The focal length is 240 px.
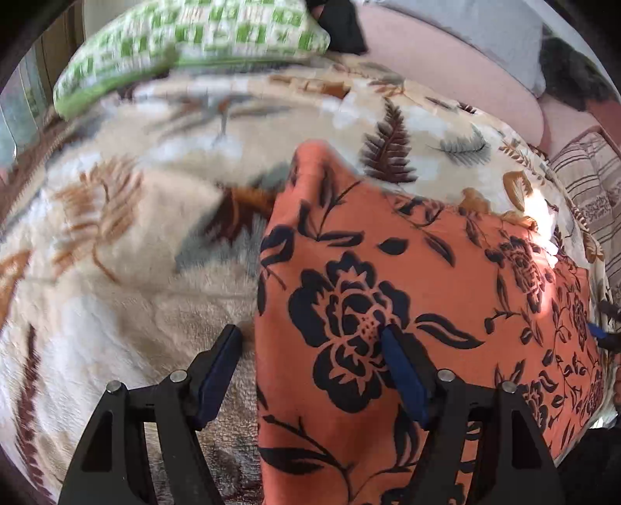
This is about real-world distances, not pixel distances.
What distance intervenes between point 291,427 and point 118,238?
0.162 metres

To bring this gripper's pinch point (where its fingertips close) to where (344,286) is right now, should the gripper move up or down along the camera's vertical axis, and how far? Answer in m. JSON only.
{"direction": "up", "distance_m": 0.025}

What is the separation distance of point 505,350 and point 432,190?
17.0cm

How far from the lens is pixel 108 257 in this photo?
11.5cm

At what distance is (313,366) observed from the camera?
0.306 feet

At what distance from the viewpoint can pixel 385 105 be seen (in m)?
0.287

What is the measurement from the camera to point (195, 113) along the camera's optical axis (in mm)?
212

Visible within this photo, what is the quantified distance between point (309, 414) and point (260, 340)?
37 millimetres

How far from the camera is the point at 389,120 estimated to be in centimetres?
26.9

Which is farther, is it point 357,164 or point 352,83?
point 352,83

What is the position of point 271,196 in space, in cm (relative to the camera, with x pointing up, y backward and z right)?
(5.1, -16.4, -2.7)

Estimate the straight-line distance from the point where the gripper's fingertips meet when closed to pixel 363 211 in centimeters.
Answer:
7.6

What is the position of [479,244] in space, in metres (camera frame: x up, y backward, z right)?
(0.018, -0.150, 0.131)

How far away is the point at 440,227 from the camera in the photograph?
0.150 metres

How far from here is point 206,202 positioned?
0.150 metres

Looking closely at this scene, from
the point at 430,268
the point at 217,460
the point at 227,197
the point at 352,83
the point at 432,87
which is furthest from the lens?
the point at 432,87

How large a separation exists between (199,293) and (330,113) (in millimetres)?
256

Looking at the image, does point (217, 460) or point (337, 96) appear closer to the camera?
point (217, 460)

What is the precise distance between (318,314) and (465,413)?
73 mm

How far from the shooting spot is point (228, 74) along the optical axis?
0.899 ft

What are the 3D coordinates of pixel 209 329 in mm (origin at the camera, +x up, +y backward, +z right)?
(-33, -116, -53)

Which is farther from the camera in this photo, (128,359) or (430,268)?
(430,268)

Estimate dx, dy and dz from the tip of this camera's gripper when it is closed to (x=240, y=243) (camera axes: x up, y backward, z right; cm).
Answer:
(5.0, -1.6, -4.4)

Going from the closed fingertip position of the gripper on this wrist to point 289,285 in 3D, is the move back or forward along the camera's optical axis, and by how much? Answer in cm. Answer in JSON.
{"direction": "back", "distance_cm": 2.4}

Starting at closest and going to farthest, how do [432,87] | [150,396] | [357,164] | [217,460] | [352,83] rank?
[150,396] < [217,460] < [357,164] < [352,83] < [432,87]

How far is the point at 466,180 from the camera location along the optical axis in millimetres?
246

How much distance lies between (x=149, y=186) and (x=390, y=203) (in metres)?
0.184
